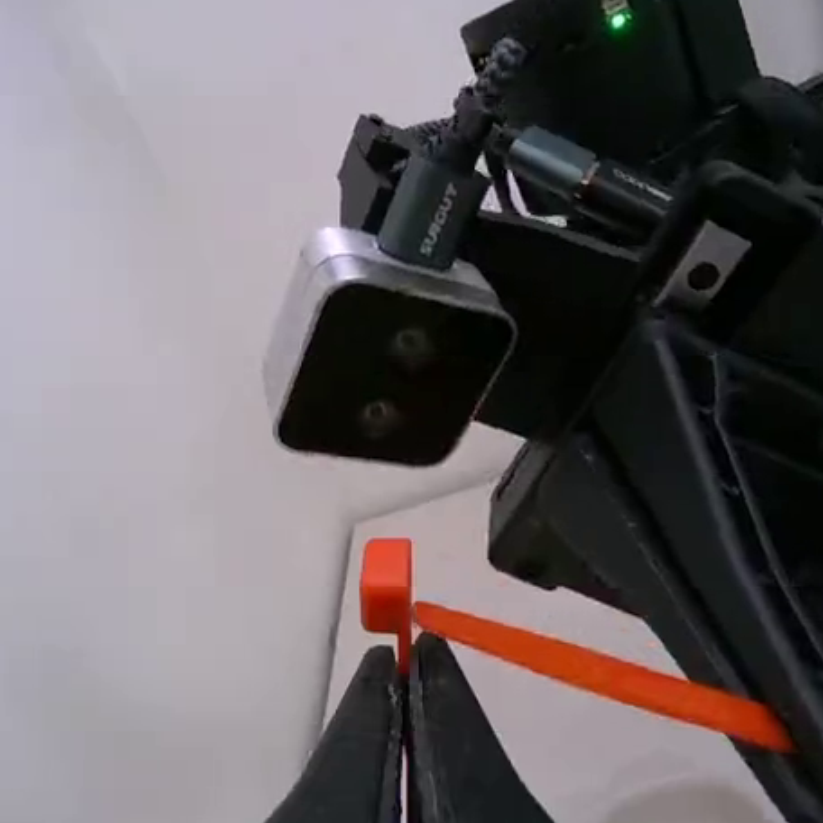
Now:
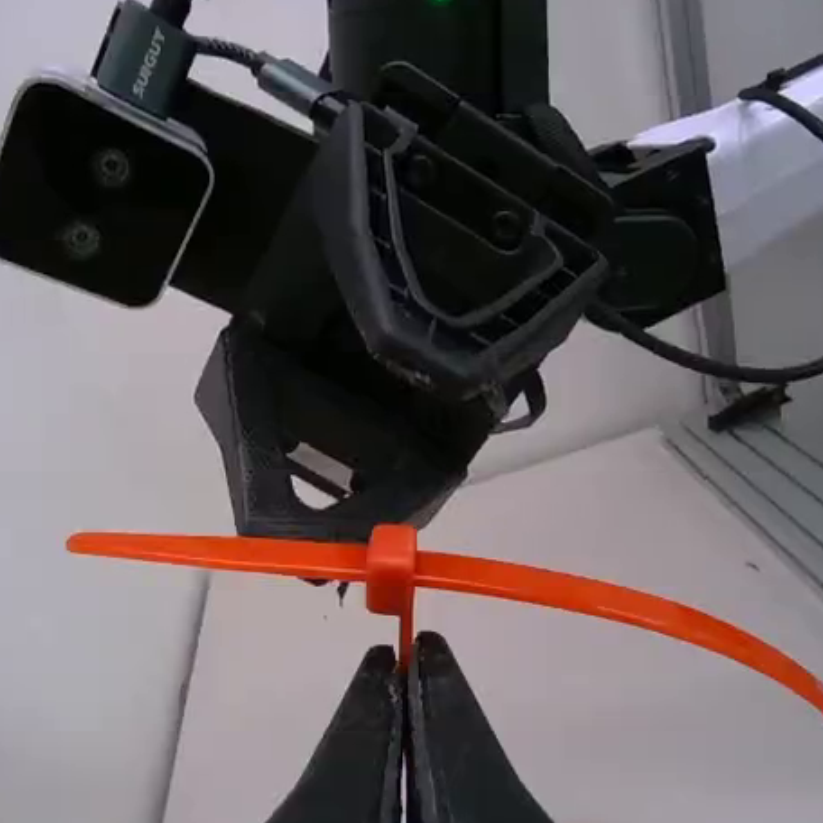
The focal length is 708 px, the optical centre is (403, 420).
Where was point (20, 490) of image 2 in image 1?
[188, 445]
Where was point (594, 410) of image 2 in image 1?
hidden
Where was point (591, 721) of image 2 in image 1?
hidden
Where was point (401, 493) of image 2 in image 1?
moved
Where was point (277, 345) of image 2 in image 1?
moved
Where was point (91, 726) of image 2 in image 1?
[255, 660]
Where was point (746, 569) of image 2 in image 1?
out of view
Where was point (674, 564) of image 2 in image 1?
out of view
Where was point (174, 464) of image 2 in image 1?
hidden
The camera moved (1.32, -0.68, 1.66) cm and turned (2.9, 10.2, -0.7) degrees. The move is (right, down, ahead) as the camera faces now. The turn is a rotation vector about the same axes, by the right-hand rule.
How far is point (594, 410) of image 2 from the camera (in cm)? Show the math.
Match in image 1: hidden, so can't triangulate
Depth by eye: about 101.2 cm
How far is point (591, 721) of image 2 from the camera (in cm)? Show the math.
Match in image 1: hidden, so can't triangulate
Depth by eye: about 62.9 cm
